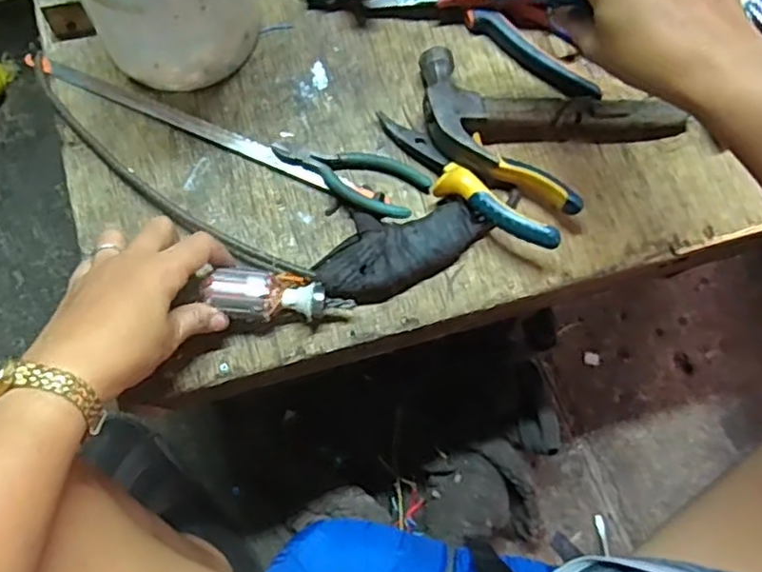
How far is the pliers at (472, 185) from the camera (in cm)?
48.0
